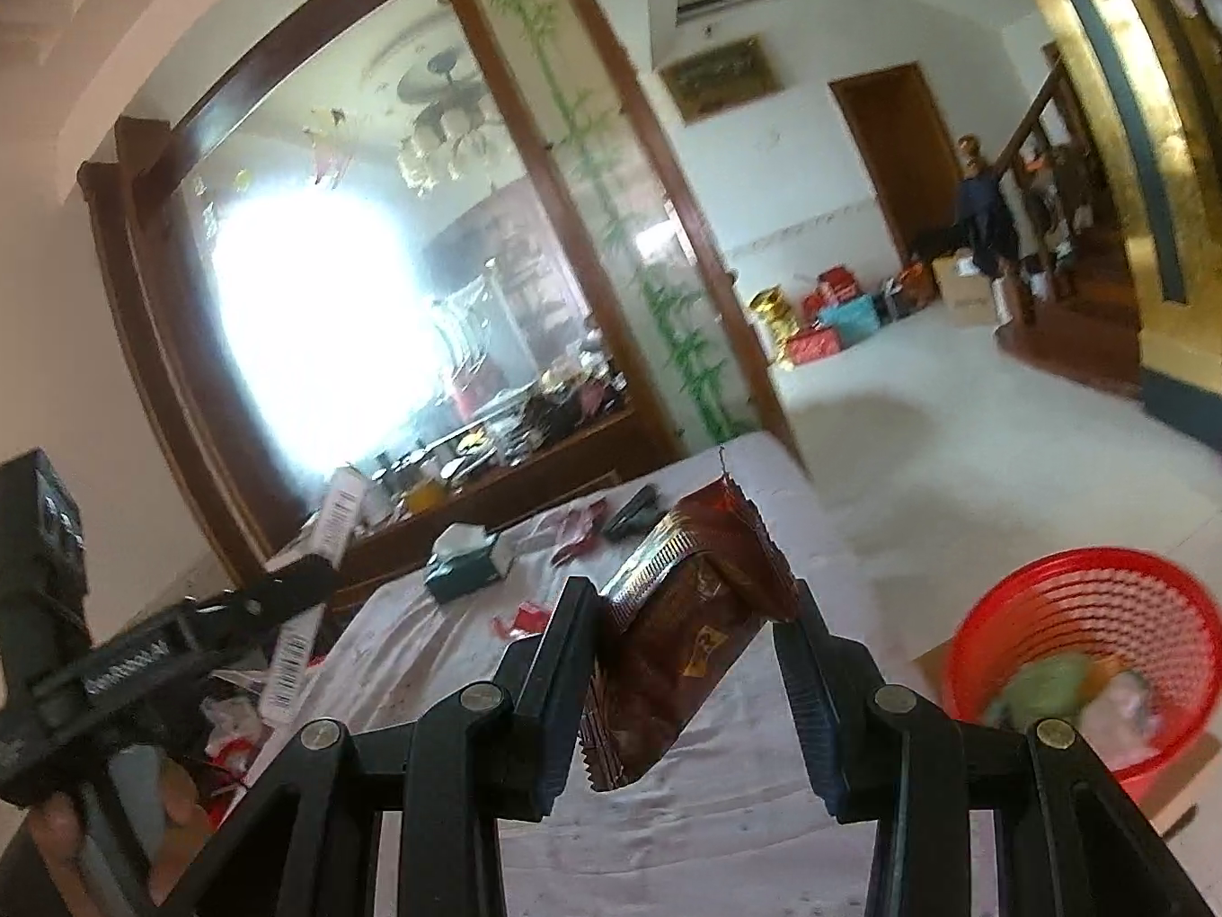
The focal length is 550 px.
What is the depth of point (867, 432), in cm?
266.1
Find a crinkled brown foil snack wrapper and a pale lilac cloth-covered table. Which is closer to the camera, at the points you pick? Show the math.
Crinkled brown foil snack wrapper: at (693, 637), depth ≈ 10.6 cm
Pale lilac cloth-covered table: at (693, 844), depth ≈ 31.0 cm
Depths: 10.6 < 31.0
Closer: crinkled brown foil snack wrapper
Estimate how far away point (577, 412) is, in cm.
124.8
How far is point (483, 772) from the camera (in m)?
0.064
